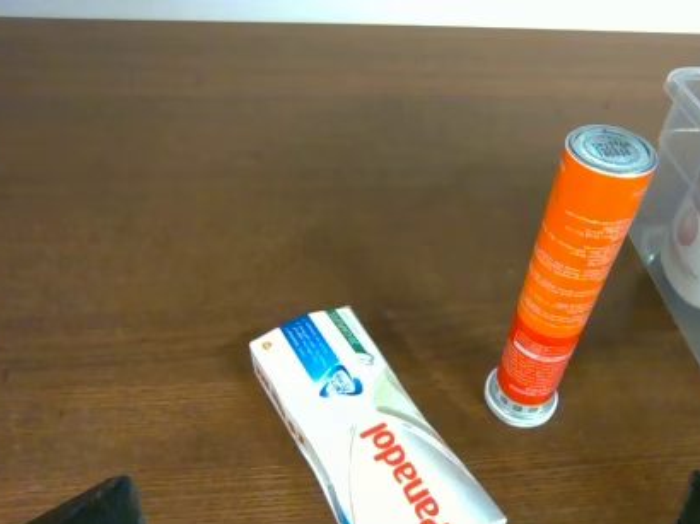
Q1. the orange vitamin tube how wide
Tell me briefly.
A1. About 2.5 cm, judging by the image.

Q2. what is distance of the orange vitamin tube to the camera
Tell me briefly.
A2. Approximately 16.0 cm.

